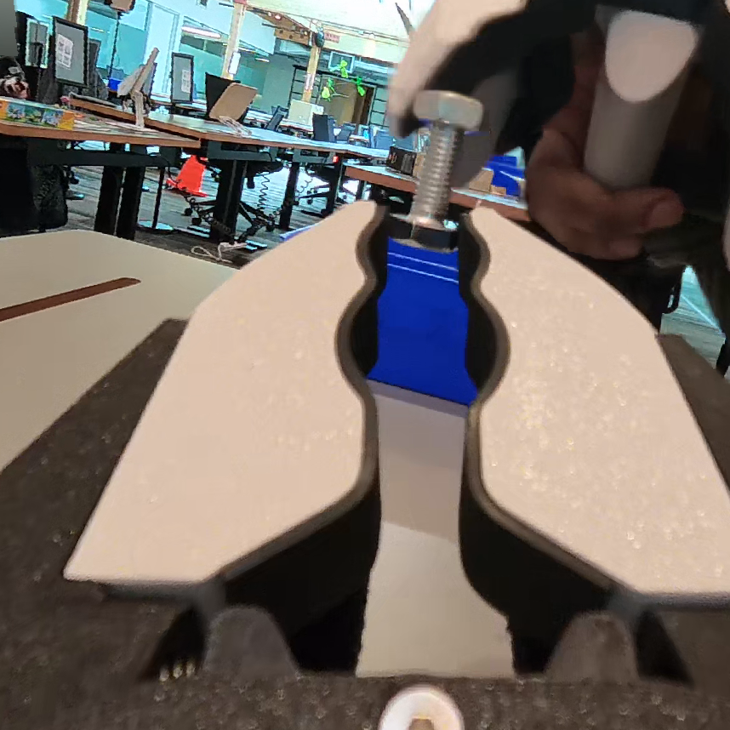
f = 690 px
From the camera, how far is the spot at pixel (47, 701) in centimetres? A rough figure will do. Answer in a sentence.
I'd estimate 6 cm.

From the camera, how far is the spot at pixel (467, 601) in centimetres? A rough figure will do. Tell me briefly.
Roughly 34 cm.

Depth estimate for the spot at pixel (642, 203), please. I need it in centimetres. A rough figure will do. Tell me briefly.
Estimated at 21 cm.

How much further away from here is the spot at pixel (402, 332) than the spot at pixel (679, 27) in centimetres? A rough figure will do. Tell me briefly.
Something like 38 cm.

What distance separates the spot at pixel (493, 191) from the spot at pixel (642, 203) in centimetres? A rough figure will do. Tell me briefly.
Somewhere around 210 cm.

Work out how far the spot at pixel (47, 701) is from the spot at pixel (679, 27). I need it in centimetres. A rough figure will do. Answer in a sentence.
My estimate is 21 cm.

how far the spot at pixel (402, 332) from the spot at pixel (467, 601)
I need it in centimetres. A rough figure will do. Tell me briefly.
Best guess: 26 cm.

